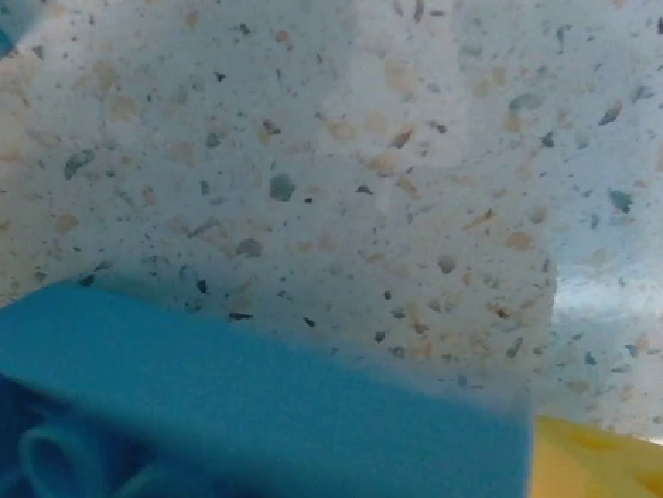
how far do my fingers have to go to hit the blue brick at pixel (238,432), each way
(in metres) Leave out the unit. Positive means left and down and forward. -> +0.003, -0.026, -0.023
